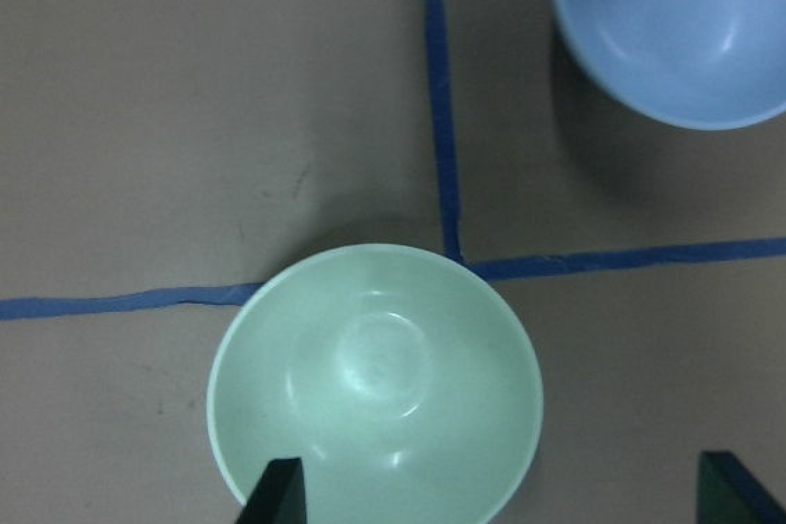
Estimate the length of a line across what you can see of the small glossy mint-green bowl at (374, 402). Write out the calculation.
True span ≈ 13.6 cm
Opposite edges: (245, 305), (507, 500)
Span in the image = √((507 − 245)² + (500 − 305)²) = 327 px
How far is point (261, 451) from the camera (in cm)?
28.0
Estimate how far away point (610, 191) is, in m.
0.326
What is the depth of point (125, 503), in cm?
31.6
